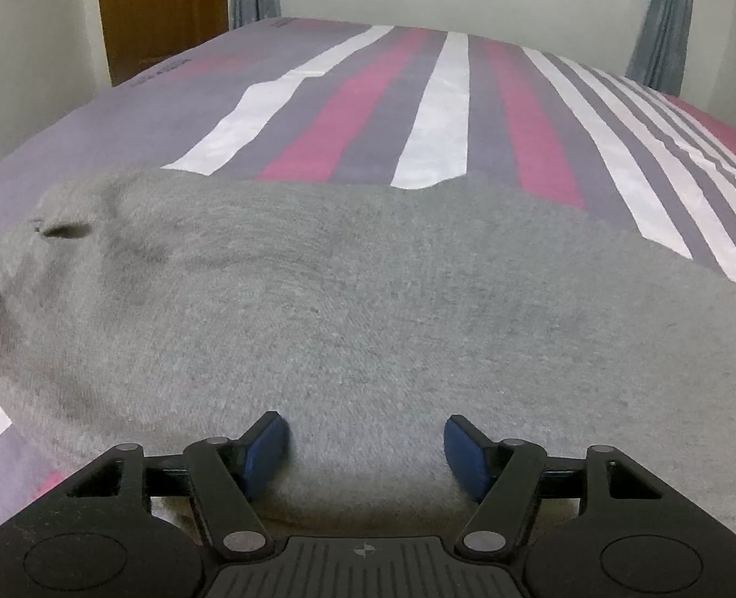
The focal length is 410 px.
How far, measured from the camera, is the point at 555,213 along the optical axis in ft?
0.836

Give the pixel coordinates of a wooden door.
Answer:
[157,2]

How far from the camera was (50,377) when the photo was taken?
0.144m

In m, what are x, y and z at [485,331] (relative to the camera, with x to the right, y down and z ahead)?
(0.055, 0.015, 0.184)

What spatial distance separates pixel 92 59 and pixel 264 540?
2686 millimetres

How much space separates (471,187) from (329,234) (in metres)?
0.111

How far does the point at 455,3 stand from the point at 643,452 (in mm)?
1868

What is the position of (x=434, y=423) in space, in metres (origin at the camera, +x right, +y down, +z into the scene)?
(0.025, 0.047, 0.149)

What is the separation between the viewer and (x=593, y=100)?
559 mm

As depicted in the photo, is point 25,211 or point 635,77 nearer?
point 25,211

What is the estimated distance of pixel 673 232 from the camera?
0.278 metres

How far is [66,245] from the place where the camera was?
0.183m

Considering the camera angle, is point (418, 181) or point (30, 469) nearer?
point (30, 469)

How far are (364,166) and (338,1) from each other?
171.1 cm

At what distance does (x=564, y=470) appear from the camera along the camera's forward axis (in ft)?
0.283

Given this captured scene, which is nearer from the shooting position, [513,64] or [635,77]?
[513,64]

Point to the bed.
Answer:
(376, 100)

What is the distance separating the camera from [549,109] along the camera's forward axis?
18.23 inches

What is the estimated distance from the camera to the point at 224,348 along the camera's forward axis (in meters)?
0.170
